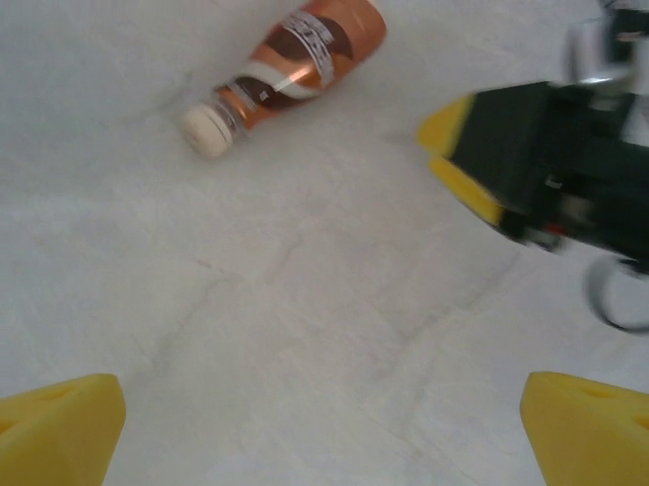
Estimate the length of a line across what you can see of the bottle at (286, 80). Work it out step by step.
Real span ≈ 4.5 cm
Edge pixels: (260, 46), (303, 102)
Apparent span = sqrt((303 - 260)^2 + (102 - 46)^2) = 71 px
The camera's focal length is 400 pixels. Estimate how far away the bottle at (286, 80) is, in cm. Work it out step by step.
Depth = focal length * real span / apparent span = 400 * 4.5 / 71 = 25.4 cm
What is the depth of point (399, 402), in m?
0.29
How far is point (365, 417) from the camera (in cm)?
27.4
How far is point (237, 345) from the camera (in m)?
0.25
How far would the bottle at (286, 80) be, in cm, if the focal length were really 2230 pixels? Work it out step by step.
Depth = focal length * real span / apparent span = 2230 * 4.5 / 71 = 141.3 cm
